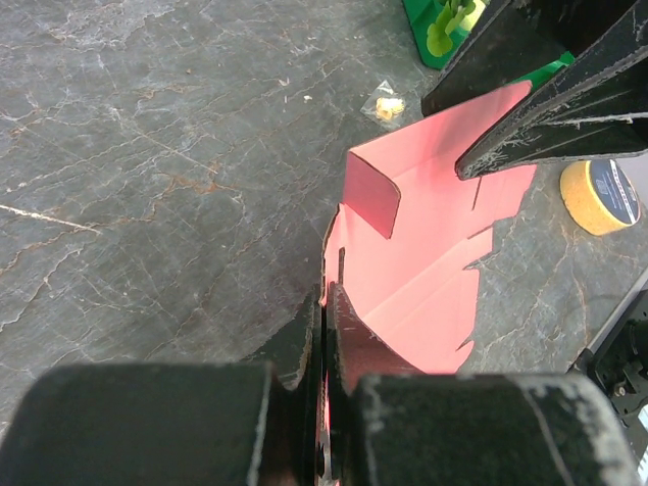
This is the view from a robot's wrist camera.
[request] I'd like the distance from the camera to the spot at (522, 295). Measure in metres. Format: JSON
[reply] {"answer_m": 0.404}
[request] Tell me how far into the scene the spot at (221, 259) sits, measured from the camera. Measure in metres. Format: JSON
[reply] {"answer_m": 0.275}
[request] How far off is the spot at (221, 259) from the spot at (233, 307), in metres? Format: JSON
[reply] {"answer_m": 0.034}
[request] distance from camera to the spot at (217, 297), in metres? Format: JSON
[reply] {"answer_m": 0.265}
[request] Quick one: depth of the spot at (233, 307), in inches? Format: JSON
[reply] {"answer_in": 10.5}
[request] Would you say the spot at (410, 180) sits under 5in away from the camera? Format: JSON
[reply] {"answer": false}
